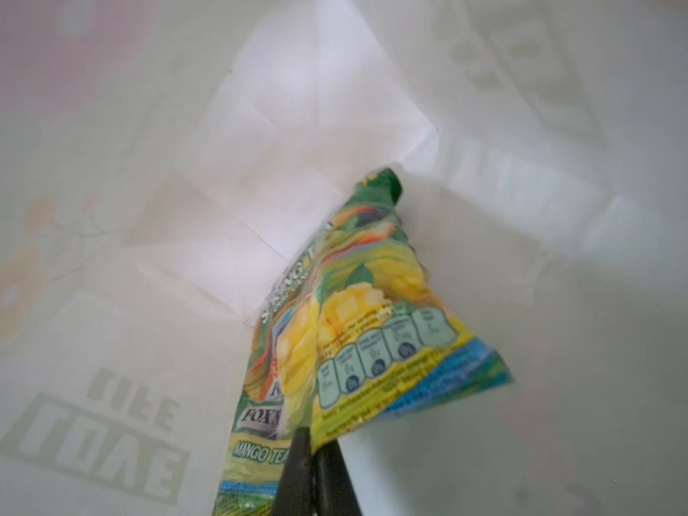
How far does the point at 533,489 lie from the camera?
135 millimetres

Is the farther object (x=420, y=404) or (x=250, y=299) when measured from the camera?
(x=250, y=299)

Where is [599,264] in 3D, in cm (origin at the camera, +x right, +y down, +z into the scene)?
(11.4, 0.3, 14.4)

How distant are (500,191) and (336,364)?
0.434ft

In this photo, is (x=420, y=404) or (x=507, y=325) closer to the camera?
(x=420, y=404)

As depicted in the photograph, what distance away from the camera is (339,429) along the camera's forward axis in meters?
0.079

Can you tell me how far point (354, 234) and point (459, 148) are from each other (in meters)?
0.089

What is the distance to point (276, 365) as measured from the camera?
0.140m

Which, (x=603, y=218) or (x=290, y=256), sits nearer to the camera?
(x=603, y=218)

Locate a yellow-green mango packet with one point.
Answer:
[362, 334]

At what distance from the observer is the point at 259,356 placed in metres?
0.161

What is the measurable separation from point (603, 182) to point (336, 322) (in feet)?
0.461

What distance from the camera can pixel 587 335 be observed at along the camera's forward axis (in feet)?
0.462

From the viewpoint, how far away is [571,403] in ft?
0.451

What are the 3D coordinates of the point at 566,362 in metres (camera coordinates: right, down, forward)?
(0.101, 0.045, 0.142)

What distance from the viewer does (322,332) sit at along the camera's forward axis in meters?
0.107

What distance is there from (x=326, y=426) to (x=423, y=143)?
16.1 cm

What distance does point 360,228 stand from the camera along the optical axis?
0.141m
